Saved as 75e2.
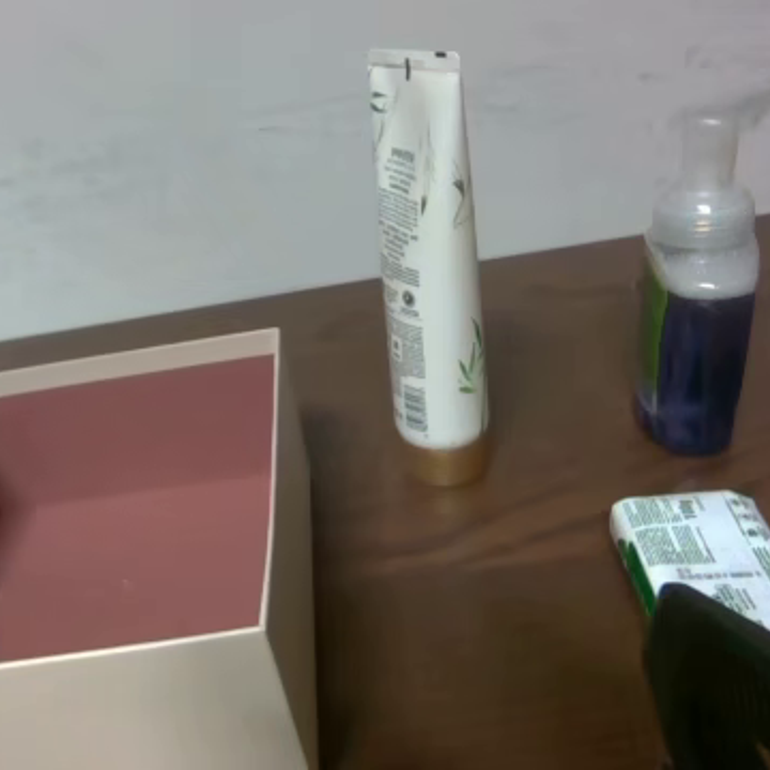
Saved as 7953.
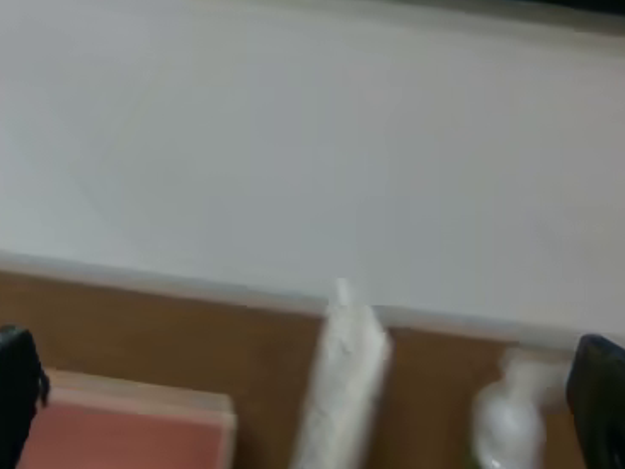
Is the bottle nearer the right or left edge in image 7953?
Right
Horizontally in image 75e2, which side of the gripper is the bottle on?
Right
